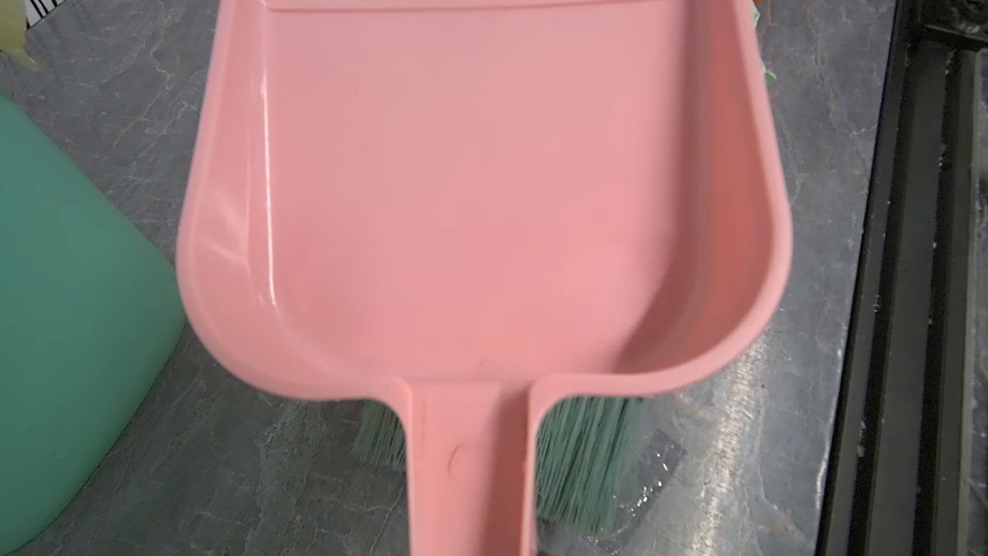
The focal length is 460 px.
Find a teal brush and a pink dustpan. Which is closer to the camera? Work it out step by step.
Teal brush: pixel (588, 438), depth ≈ 25.8 cm
Pink dustpan: pixel (489, 217), depth ≈ 13.3 cm
Compare the depths: 13.3 < 25.8
Answer: pink dustpan
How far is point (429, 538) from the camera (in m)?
0.087
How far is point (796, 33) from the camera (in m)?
0.388
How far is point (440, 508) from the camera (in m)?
0.089
